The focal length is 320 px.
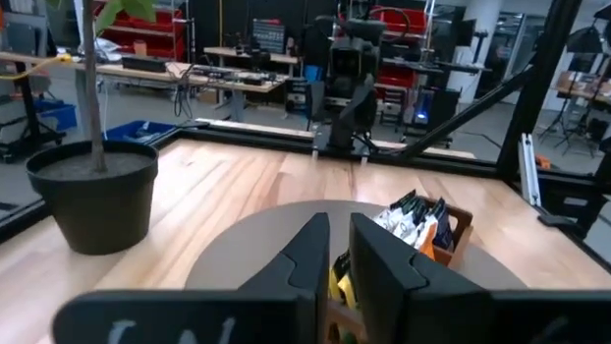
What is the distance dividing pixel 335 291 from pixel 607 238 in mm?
2910

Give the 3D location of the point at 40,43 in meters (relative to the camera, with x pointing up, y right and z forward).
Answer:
(0.826, -1.706, 2.065)

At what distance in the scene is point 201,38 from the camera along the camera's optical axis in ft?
14.13

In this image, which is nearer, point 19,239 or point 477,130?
point 19,239

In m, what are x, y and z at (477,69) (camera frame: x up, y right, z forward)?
(1.201, 2.018, 3.668)

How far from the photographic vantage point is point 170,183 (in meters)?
0.52

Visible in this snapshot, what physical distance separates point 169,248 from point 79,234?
8.9cm

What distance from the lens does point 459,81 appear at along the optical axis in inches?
153.01

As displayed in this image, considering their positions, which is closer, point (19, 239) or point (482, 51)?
point (19, 239)

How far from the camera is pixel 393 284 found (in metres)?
0.07

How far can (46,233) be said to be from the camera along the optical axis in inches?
14.62

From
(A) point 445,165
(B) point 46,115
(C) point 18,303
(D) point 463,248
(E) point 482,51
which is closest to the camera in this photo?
(C) point 18,303

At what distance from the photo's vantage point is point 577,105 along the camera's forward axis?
4108mm

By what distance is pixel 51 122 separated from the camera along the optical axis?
9.038 feet

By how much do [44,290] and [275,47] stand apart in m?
3.99

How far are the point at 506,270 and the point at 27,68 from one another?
315.9 cm

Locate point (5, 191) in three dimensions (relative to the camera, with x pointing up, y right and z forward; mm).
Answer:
(-119, -1862, 1988)

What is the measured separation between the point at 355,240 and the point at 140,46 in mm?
2952

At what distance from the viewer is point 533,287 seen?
0.37 m

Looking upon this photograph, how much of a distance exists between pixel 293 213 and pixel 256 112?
3387 mm

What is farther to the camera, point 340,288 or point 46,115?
point 46,115

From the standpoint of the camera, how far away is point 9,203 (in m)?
1.87

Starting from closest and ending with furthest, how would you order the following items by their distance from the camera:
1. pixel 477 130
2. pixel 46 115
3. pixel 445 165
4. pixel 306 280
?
pixel 306 280, pixel 445 165, pixel 46 115, pixel 477 130
